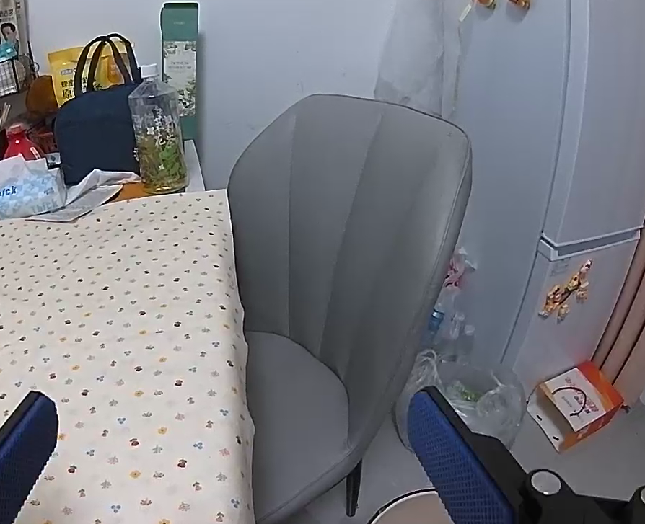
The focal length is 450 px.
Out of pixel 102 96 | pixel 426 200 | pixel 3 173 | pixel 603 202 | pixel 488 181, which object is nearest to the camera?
pixel 426 200

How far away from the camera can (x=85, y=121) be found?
28.48 inches

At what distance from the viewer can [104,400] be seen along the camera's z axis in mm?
348

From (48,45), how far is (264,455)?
3.553 ft

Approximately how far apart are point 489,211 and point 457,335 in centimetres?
35.7

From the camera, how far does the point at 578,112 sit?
779 mm

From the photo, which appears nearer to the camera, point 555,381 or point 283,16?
point 283,16

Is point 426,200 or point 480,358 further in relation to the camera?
point 480,358

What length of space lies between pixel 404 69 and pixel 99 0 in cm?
83.4

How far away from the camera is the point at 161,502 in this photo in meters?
0.271

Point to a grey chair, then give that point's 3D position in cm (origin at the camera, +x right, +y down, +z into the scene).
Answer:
[346, 233], at (4.1, -4.8, 74.5)

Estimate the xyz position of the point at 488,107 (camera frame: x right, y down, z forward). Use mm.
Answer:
(447, -392, 1049)

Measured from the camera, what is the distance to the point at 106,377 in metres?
0.372

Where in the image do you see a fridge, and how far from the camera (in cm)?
[584,96], 75.3 cm

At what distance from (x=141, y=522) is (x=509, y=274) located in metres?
1.069

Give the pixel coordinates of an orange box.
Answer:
(581, 406)

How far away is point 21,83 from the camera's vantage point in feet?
2.722

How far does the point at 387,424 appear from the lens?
121.2 centimetres

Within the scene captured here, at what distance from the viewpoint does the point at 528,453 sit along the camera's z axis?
111.3cm

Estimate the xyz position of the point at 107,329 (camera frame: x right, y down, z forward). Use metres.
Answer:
(-0.228, 0.074, 0.430)
